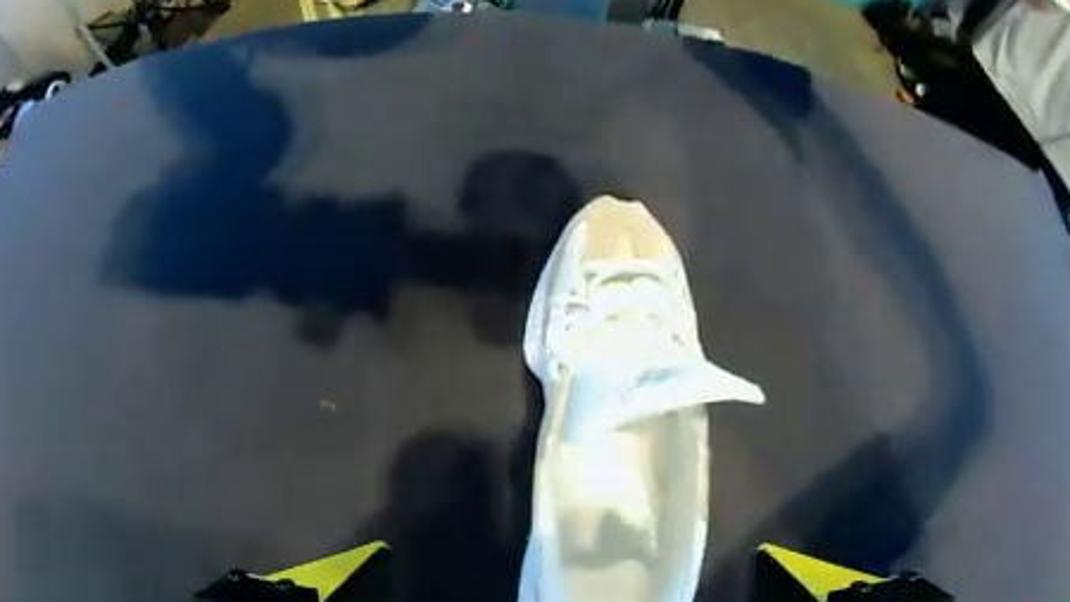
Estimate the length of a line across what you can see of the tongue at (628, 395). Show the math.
True span: about 6.7 cm
Opposite edges: (569, 406), (738, 376)
Apparent span = sqrt((738 - 569)^2 + (406 - 376)^2) = 172 px
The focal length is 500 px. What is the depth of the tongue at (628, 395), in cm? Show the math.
Distance from the camera = focal length * true span / apparent span = 500 * 6.7 / 172 = 19.5 cm
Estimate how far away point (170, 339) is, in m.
0.302
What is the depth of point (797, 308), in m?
0.378
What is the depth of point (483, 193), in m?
0.364
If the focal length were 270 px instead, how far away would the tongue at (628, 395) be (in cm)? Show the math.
Distance from the camera = focal length * true span / apparent span = 270 * 6.7 / 172 = 10.5 cm
